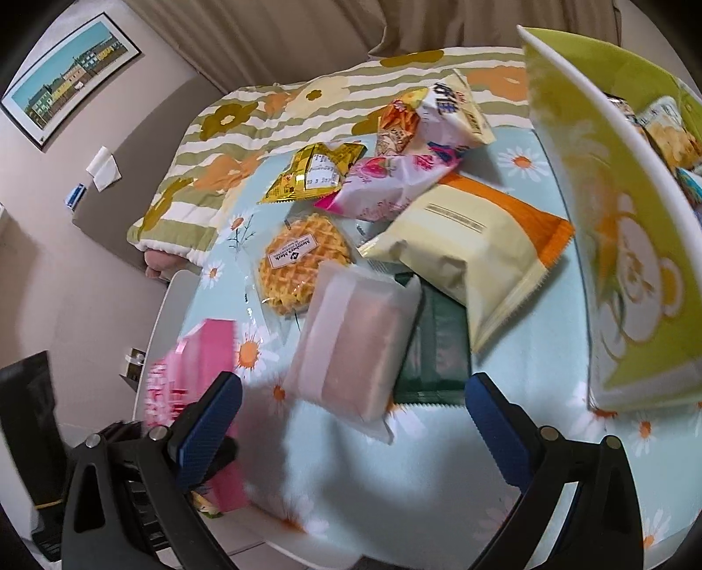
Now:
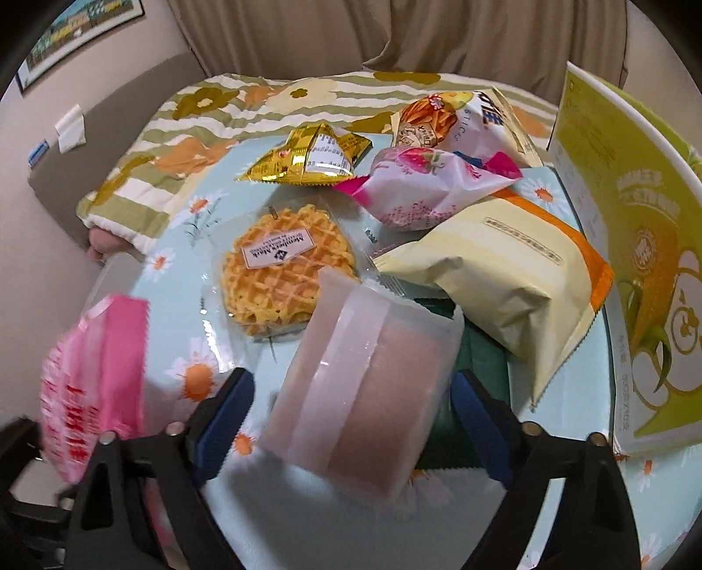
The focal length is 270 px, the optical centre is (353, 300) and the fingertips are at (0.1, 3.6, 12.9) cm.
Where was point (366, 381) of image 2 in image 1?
[342, 334]
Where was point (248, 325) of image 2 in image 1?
[278, 307]
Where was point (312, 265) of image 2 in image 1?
[316, 260]
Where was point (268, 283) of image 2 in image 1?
[287, 277]
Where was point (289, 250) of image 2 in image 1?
[300, 251]
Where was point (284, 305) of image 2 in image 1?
[299, 290]
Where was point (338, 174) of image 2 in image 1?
[329, 186]
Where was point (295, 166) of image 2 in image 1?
[298, 185]
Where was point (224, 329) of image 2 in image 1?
[262, 313]
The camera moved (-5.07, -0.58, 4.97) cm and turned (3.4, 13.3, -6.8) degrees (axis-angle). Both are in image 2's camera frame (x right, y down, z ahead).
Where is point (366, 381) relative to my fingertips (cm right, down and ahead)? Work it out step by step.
In image 1: (342, 334)
Lens distortion: small
With the camera's turn undone = (342, 334) rotated by (-3.4, -13.3, 6.8) degrees = (272, 347)
Parallax in x = 272 - 366 = -94 px
Pixels from centre = 272 - 353 = -81 px
Depth = (focal length × move right - pixels from centre × move ahead) / parallax = (270 × (-5.07) - (-81) × 4.97) / (-94) = (-1368.9 - (-402.57)) / (-94) = -966.33 / (-94) = 10.3 cm
Right of the camera = (x - centre x) × depth / focal length = (366 - 353) × 10.3 / 270 = 0.5 cm
Down from the camera = (y - centre y) × depth / focal length = (381 - 300) × 10.3 / 270 = 3.1 cm
From the fingertips = (right, down, depth) - fingertips = (0.5, 3.1, 10.3) - (0.1, 3.6, 12.9) = (0.4, -0.5, -2.6) cm
If I closed now, would that point be between the fingertips? maybe
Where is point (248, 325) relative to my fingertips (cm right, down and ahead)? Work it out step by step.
In image 1: (278, 307)
Lens distortion: small
With the camera's turn undone = (278, 307) rotated by (-3.4, -13.3, 6.8) degrees = (203, 311)
Parallax in x = 203 - 248 = -45 px
Pixels from centre = 203 - 353 = -150 px
Depth = (focal length × move right - pixels from centre × move ahead) / parallax = (270 × (-5.07) - (-150) × 4.97) / (-45) = (-1368.9 - (-745.5)) / (-45) = -623.4 / (-45) = 13.9 cm
Right of the camera ≈ -5.7 cm
Down from the camera ≈ 1.3 cm
From the fingertips = (right, down, depth) - fingertips = (-5.7, 1.3, 13.9) - (0.1, 3.6, 12.9) = (-5.8, -2.3, 1.0) cm
If I closed now, would that point be between the fingertips? no
